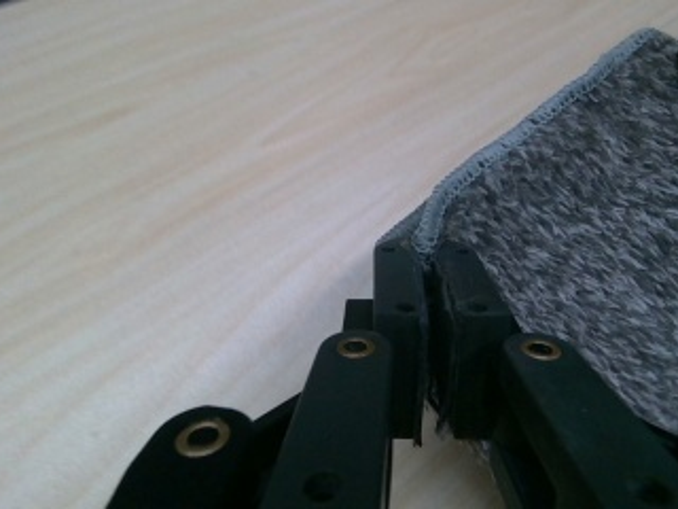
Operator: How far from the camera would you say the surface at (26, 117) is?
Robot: 22.0 cm
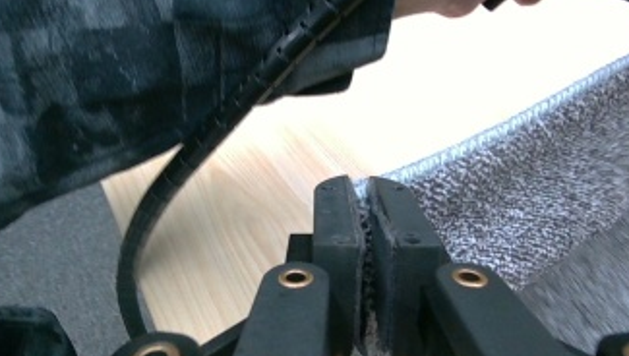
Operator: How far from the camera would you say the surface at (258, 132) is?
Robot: 32.3 cm
